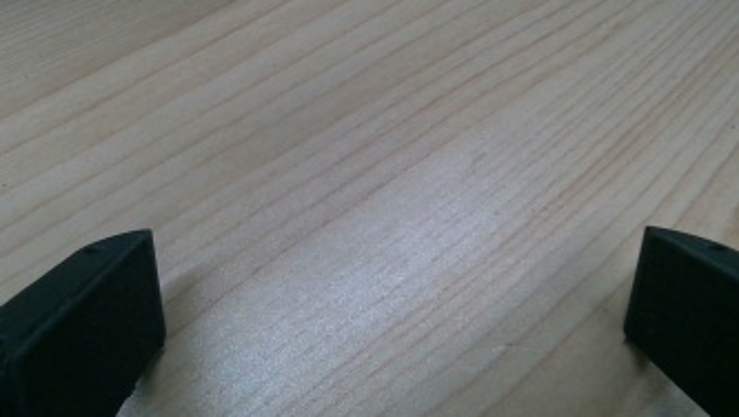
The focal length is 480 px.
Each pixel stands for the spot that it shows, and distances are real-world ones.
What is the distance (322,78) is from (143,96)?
0.06m

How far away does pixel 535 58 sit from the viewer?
0.539 ft

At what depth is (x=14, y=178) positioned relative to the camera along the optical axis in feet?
0.45

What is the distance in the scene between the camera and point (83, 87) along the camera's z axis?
0.15 meters

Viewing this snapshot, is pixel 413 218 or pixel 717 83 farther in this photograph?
pixel 717 83

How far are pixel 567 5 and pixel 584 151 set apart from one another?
0.07 metres

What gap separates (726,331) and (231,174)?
0.12m

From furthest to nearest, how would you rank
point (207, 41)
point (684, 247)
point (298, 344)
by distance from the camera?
1. point (207, 41)
2. point (298, 344)
3. point (684, 247)

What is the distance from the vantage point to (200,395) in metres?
0.11

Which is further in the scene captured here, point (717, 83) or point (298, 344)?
point (717, 83)

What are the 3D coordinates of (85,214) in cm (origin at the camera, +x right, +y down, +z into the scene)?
(-8.0, 0.2, 13.1)

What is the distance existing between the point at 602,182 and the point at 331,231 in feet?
0.26

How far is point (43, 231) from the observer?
12.8 centimetres

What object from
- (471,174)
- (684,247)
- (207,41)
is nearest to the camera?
(684,247)

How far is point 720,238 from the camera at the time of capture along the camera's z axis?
0.438 feet

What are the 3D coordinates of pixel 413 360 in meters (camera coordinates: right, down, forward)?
(0.010, 0.036, 0.115)

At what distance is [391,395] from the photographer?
0.11m

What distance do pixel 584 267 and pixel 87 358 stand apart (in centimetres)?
11.4

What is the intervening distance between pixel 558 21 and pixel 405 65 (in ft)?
0.19

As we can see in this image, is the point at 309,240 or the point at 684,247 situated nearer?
the point at 684,247

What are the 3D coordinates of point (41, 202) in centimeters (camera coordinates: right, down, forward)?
(-9.4, -0.2, 13.2)

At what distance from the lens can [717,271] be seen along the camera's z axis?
0.254ft

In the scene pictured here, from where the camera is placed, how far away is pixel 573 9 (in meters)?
0.18
